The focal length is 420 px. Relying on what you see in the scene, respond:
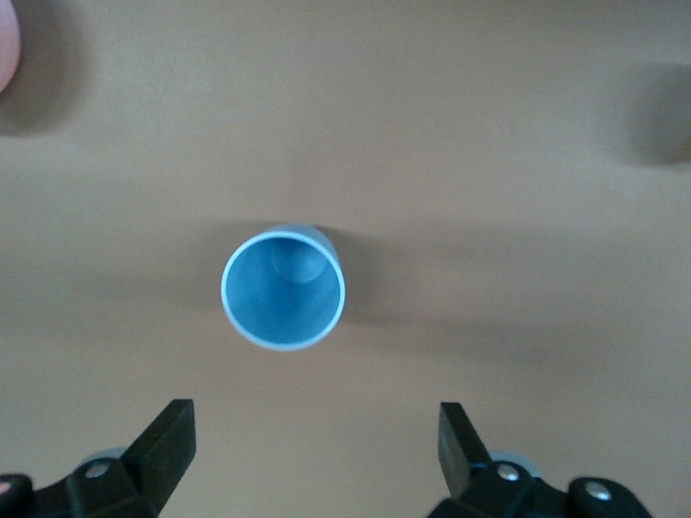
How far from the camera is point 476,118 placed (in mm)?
337

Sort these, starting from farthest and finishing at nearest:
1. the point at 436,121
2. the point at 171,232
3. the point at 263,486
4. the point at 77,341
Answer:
1. the point at 263,486
2. the point at 77,341
3. the point at 171,232
4. the point at 436,121

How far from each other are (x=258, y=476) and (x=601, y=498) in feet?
1.30

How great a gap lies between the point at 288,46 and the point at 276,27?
0.02 meters

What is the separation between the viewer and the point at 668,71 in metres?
0.33

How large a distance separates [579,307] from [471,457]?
31.3 centimetres

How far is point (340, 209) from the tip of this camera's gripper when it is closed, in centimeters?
21.8

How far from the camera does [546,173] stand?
0.35 meters

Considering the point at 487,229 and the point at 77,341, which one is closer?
the point at 487,229

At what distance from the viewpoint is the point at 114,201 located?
0.35 metres

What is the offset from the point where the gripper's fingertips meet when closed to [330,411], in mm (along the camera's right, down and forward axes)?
(-6, 86, 237)

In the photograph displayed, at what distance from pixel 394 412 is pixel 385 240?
169 mm

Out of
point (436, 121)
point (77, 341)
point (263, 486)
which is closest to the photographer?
point (436, 121)

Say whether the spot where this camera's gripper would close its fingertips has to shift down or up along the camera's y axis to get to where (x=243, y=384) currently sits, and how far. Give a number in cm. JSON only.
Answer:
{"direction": "down", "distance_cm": 5.8}

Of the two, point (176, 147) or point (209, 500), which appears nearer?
point (176, 147)

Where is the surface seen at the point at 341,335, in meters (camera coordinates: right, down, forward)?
(-0.006, 0.068, 0.383)

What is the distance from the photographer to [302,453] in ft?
1.35

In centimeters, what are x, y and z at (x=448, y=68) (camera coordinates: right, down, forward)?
(7.9, -15.2, 32.8)

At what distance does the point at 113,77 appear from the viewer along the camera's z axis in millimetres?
332

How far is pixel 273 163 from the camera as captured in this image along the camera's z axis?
0.35 meters

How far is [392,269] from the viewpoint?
0.37 metres

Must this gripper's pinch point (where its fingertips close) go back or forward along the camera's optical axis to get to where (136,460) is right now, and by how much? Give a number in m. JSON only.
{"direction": "back", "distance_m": 0.051}

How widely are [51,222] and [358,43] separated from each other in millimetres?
302

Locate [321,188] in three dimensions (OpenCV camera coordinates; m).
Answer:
(-0.023, -0.061, 0.351)

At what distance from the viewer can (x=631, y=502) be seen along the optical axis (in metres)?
0.09

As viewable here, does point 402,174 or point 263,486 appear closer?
point 402,174

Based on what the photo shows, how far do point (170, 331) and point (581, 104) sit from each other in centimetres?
40.4
